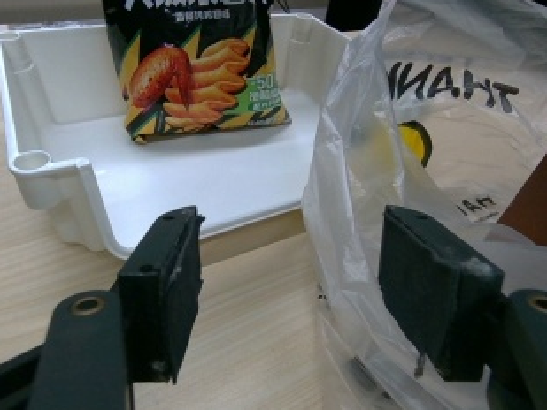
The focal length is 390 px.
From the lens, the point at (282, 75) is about 43.2cm away.
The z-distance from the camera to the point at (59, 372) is 5.1cm.
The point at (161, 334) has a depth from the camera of 7.1cm.
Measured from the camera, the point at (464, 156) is 31.0cm away.
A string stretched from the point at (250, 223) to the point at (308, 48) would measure 23.9cm.
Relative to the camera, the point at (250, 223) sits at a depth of 26.2cm.
